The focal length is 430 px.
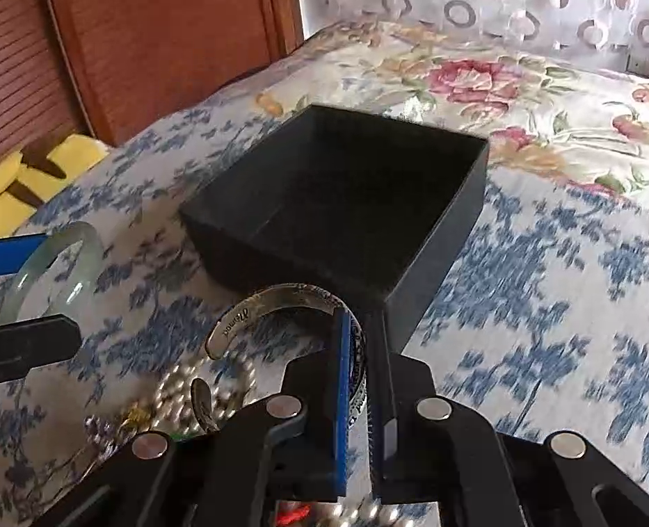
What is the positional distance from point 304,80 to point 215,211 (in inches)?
35.46

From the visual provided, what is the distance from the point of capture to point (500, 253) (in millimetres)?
237

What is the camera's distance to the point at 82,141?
24.20 inches

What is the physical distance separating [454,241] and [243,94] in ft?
2.822

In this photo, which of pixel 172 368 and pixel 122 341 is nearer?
pixel 172 368

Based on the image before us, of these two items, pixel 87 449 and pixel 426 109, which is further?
pixel 426 109

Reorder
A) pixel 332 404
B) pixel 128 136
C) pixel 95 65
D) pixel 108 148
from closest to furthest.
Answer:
pixel 332 404 < pixel 108 148 < pixel 95 65 < pixel 128 136

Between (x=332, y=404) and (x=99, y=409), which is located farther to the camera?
(x=99, y=409)

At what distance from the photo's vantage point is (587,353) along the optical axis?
0.182 metres

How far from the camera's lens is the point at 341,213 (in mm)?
275

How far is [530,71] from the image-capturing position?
1020 millimetres

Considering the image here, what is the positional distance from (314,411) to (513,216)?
0.722ft

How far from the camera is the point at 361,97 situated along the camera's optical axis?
1006mm

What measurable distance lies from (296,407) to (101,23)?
3.275 feet

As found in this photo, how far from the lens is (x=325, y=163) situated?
0.963ft

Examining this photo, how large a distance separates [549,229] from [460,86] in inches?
35.58

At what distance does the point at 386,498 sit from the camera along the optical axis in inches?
2.82

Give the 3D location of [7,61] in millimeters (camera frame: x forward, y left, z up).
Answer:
(620, 658, 380)

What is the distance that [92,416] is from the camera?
0.656 feet

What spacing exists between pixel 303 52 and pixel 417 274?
1.214 metres

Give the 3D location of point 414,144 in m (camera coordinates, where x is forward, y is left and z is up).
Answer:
(0.249, -0.054, 0.072)

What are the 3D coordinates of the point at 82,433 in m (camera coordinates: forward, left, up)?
(0.193, 0.132, -0.095)

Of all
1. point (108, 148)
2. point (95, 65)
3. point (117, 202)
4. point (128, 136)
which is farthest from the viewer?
point (128, 136)
